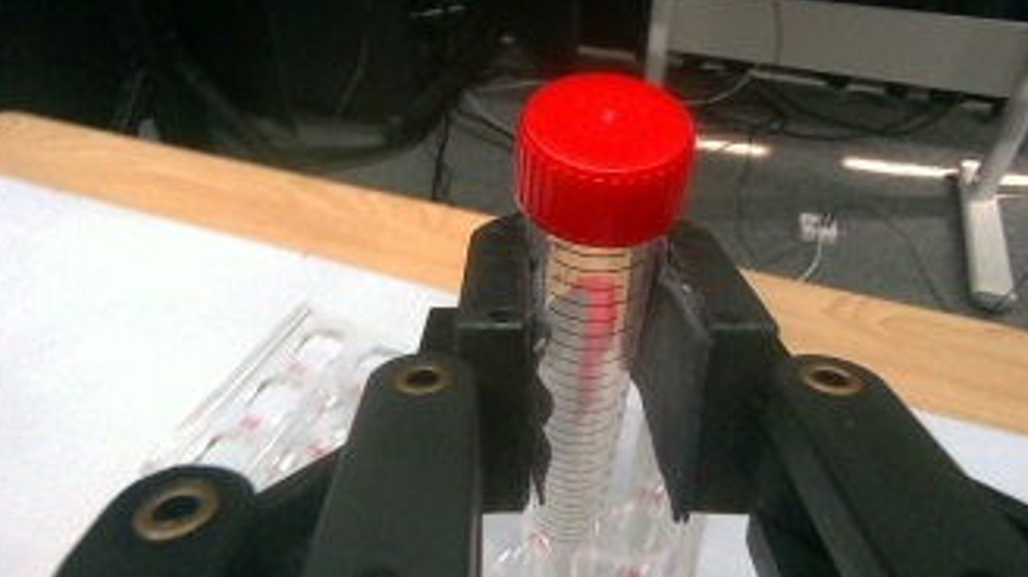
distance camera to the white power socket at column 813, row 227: 143cm
